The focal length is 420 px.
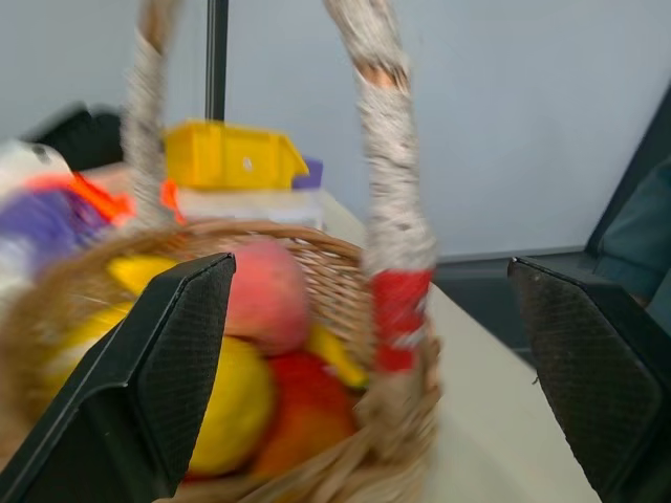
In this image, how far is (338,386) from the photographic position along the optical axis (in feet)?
0.736

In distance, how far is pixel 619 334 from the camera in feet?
0.209

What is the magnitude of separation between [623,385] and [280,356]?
0.175 m

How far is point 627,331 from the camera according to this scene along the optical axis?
64mm

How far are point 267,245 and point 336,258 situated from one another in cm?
6.1

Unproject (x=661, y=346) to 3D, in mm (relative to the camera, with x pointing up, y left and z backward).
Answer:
(-14, -50, -61)

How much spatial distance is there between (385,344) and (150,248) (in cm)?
17.1

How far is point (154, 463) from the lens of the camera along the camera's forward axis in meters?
0.064

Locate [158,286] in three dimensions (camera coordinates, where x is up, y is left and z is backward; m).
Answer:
(-0.007, 0.031, -0.075)

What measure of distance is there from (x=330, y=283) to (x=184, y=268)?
0.200 meters

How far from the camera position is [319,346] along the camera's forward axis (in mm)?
247

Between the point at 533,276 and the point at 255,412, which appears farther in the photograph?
the point at 255,412

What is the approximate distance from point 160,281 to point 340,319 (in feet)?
0.677

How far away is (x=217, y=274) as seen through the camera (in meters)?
0.091

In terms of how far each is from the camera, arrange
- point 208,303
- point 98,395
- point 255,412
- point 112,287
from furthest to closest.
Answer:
point 112,287 → point 255,412 → point 208,303 → point 98,395

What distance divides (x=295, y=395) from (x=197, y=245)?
12.0 centimetres

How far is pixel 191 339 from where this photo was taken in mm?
73

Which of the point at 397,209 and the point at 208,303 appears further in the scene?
the point at 397,209

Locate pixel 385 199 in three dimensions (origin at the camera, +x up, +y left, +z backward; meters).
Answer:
(0.016, -0.017, -0.128)

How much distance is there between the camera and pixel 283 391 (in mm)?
199

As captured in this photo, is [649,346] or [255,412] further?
[255,412]

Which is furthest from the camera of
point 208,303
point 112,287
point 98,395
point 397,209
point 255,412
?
point 112,287

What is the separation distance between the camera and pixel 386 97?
0.400ft
